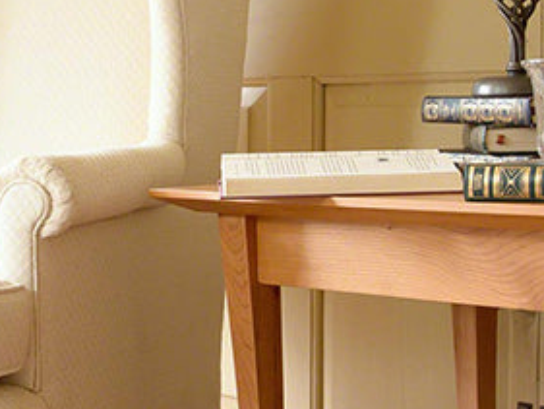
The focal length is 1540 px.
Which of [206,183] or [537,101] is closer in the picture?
[537,101]

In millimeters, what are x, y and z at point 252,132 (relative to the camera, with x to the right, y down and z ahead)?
(-29, -105, 2260)

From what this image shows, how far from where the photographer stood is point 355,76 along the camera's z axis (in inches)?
82.9

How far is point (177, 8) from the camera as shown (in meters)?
1.79

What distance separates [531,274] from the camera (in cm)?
126

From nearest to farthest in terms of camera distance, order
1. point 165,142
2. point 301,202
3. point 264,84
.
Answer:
point 301,202
point 165,142
point 264,84

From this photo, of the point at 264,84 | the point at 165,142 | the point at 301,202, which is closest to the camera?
the point at 301,202

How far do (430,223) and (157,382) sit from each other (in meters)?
0.54

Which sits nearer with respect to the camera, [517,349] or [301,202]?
[301,202]

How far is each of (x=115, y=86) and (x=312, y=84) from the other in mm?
332

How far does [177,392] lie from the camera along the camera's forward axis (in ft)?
5.80

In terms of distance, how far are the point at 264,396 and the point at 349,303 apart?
673 mm

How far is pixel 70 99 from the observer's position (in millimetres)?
1997

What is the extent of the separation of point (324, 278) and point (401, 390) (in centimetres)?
71

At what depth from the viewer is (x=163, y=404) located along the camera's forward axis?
173 centimetres

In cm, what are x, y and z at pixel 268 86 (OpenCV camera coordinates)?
(-1, -17, 223)

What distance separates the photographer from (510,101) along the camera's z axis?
163 centimetres

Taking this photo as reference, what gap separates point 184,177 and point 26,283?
35cm

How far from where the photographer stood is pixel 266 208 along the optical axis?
1.40 m

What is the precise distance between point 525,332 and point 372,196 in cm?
64

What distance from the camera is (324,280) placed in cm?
141

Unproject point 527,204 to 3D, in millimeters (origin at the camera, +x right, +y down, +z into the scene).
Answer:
(202, 0, 1234)

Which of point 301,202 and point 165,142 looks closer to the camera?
point 301,202
